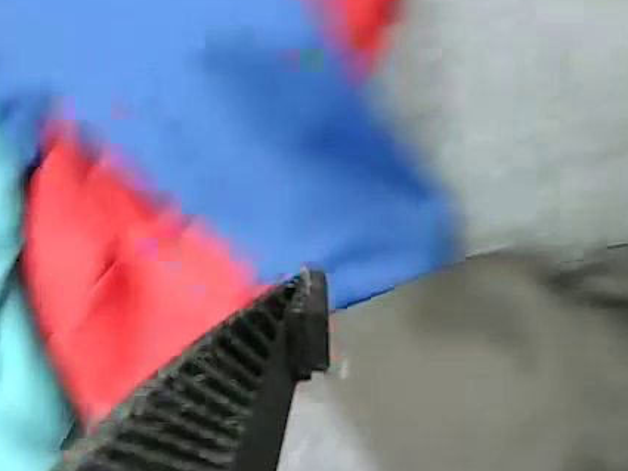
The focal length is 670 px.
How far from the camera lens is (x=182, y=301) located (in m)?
0.28

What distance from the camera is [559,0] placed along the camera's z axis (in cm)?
26.9

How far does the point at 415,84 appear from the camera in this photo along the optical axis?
0.28m

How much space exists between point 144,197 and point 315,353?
0.18m

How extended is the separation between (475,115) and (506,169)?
0.084 ft

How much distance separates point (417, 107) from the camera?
0.28 m

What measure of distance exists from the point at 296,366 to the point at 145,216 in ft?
0.59

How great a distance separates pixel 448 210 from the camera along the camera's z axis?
276 mm

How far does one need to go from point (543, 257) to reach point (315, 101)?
0.11 meters

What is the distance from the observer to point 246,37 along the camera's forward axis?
10.74 inches

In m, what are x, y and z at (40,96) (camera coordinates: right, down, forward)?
(-0.117, -0.060, 0.292)

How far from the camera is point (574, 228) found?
0.27 meters

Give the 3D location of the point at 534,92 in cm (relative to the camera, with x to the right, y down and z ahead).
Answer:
(9.1, -5.9, 27.1)

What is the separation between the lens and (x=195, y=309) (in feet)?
0.92

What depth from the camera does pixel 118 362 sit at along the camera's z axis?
0.944ft

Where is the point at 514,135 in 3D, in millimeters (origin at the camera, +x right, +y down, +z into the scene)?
(83, -42, 273)

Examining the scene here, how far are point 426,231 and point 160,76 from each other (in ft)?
0.42

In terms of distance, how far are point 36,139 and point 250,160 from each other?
98mm
